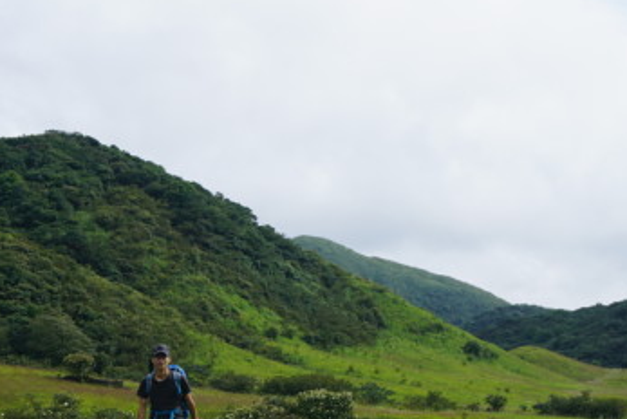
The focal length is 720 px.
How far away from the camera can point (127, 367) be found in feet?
193

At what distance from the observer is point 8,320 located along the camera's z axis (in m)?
61.6

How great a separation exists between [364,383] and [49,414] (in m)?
40.5

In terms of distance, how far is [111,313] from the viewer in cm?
7038

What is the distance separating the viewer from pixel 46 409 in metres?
29.3

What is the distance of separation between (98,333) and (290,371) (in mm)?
18502

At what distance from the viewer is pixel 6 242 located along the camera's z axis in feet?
254

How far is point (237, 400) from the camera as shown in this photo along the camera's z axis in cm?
4170

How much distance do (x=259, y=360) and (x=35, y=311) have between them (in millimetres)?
21883

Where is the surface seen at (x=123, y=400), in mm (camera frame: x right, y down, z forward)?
(-10437, 10500, 38184)

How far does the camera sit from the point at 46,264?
76035mm

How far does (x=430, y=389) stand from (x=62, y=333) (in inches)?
1310

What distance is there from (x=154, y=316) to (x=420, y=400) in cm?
3164

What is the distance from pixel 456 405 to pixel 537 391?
26.5 m

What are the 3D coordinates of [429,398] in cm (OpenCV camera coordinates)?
(852, 1406, 5289)

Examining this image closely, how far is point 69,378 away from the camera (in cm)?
4607

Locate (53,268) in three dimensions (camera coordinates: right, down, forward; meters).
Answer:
(-28.29, 6.43, 76.11)

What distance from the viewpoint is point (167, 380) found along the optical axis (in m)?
9.13
